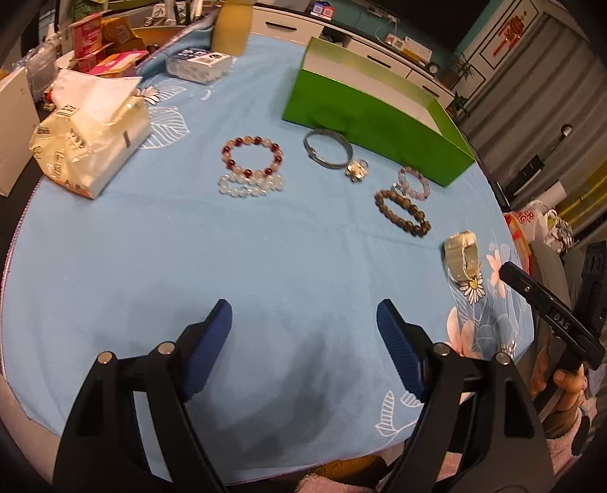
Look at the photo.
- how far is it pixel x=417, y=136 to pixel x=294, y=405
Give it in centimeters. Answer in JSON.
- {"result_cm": 30.8}
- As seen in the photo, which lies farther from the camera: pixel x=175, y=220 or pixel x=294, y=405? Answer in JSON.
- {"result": "pixel x=175, y=220"}
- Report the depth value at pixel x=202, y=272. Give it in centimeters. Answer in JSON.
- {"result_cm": 14.9}
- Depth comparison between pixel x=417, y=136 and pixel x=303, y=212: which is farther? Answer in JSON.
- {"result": "pixel x=417, y=136"}
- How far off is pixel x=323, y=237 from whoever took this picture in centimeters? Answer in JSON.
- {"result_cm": 19.6}
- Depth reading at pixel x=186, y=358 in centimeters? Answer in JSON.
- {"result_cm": 6.6}
